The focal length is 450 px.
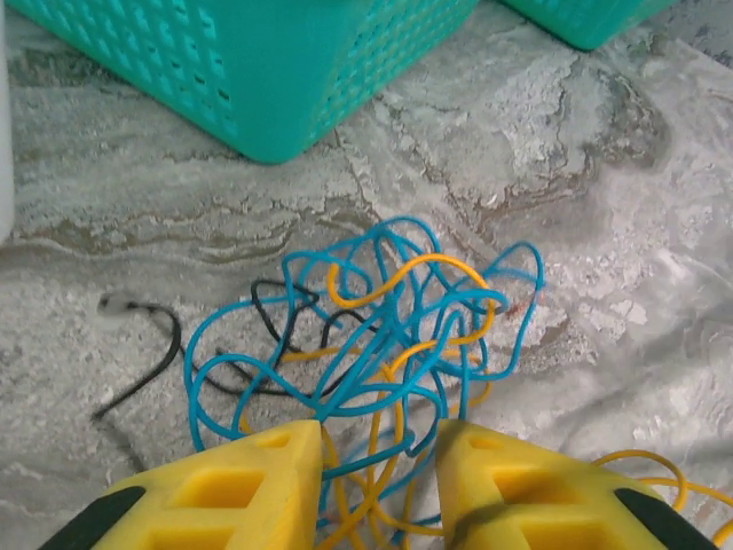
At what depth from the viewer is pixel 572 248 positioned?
0.202 metres

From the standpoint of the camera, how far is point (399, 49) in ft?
0.649

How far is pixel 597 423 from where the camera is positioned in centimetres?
15.4

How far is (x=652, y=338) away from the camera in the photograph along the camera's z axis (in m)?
0.182

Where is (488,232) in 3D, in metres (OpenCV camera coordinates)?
(0.050, -0.019, 0.195)

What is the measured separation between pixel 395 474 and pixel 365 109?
0.169 meters

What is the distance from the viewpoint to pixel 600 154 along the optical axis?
0.252 metres

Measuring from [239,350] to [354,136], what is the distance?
0.117 meters

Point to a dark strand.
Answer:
(152, 376)

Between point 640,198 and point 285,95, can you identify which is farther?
point 640,198

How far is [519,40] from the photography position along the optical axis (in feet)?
1.017

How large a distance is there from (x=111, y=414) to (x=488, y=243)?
0.485 feet

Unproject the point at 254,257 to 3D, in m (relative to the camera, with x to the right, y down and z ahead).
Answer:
(-0.042, -0.007, 0.159)

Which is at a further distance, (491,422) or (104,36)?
(104,36)

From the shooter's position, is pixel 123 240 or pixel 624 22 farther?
pixel 624 22

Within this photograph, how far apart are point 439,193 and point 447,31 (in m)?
0.114

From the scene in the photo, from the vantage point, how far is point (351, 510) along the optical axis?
121 mm

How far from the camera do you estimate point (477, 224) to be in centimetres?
19.6
